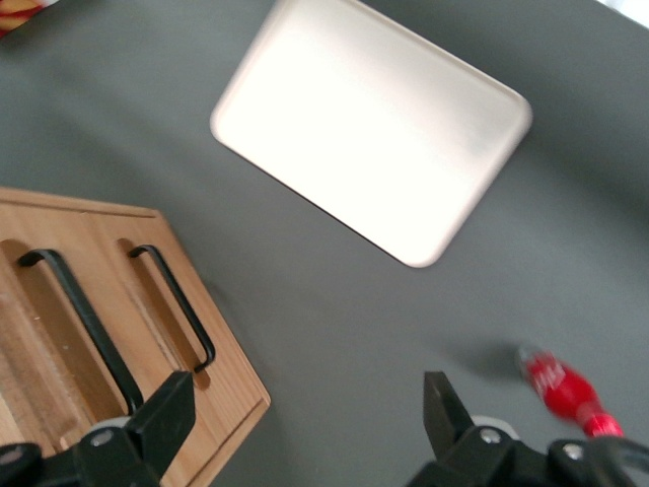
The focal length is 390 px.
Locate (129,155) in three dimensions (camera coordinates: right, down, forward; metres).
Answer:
(-0.308, -0.136, 0.598)

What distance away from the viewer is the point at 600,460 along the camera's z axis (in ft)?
0.28

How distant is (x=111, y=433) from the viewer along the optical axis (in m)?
0.10

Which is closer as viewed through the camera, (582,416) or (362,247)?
(582,416)

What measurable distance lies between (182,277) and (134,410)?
0.790ft

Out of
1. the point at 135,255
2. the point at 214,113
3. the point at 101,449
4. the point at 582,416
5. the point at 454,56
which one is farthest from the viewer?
the point at 214,113

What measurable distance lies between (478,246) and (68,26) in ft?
2.31

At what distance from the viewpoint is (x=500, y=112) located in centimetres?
50.9

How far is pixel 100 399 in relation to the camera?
1.044 feet

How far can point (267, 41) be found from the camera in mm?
555

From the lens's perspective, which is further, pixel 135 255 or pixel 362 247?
pixel 362 247

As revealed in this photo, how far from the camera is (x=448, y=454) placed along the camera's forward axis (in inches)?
3.61

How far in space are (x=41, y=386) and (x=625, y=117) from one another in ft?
2.21

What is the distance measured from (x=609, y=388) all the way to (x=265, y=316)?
470 millimetres

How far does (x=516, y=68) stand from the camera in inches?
19.87

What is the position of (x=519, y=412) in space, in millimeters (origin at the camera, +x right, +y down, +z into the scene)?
(256, 226, 519)

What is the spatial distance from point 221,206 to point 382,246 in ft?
0.80

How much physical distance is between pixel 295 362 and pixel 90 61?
0.56 meters

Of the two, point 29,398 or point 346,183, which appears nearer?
point 29,398

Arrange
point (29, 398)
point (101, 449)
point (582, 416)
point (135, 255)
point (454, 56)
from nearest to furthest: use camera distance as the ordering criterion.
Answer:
point (101, 449) → point (29, 398) → point (582, 416) → point (135, 255) → point (454, 56)

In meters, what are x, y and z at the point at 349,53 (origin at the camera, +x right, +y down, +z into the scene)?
(0.028, -0.264, 0.537)

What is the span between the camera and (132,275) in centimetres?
45.5

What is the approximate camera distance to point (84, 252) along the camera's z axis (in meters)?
0.41
